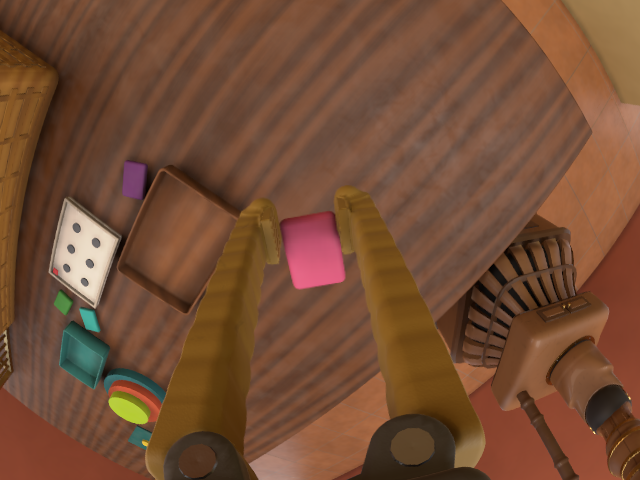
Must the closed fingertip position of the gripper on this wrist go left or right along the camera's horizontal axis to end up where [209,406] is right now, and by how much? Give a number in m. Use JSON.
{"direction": "left", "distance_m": 0.020}

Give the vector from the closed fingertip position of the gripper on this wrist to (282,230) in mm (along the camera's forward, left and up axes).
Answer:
(0, 19, -8)

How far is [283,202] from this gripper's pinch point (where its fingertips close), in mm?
250

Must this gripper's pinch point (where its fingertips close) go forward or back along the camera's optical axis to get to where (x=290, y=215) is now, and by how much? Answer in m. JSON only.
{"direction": "forward", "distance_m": 0.251}

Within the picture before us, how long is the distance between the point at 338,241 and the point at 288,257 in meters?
0.041

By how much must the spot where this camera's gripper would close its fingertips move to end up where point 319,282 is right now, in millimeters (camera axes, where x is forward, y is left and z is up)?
(19, -9, -50)

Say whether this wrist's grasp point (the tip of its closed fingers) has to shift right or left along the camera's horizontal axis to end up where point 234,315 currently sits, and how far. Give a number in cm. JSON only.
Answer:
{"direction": "left", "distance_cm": 2.3}

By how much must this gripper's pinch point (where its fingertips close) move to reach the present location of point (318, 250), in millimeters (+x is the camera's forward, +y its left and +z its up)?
(7, -8, -24)

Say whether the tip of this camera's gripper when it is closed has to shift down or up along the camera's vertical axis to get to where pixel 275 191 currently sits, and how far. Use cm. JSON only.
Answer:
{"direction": "up", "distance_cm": 5.9}

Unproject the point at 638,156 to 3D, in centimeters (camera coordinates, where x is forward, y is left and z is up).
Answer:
(114.0, -197.5, 51.8)

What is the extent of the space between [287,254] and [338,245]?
40 mm

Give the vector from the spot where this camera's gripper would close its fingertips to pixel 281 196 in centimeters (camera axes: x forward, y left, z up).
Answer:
(23.8, 5.0, 5.1)

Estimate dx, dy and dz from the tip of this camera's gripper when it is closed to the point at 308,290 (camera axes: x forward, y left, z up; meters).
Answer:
(0.309, 0.011, -0.104)

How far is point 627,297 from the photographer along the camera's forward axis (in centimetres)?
114.7

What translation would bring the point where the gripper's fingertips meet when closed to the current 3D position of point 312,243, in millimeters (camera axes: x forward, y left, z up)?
(4, -4, -18)

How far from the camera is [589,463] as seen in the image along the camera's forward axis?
2.741ft

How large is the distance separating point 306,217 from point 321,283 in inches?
2.26

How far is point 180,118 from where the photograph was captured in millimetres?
411

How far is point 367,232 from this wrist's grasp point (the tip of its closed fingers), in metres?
0.080

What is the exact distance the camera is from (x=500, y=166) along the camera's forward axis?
0.463 m
